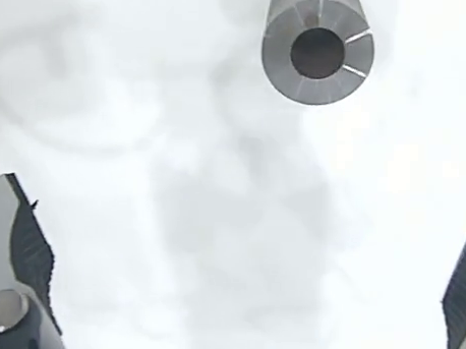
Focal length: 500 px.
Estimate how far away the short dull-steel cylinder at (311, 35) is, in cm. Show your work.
Real span ≈ 3.5 cm
Endpoints: (264, 35), (371, 35)
Span in the image = 371 − 264 = 107 px
Distance = focal length × real span / span in the image = 500 × 3.5 / 107 = 16.4 cm
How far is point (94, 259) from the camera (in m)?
0.288
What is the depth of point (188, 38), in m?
0.221
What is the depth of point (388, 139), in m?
0.244
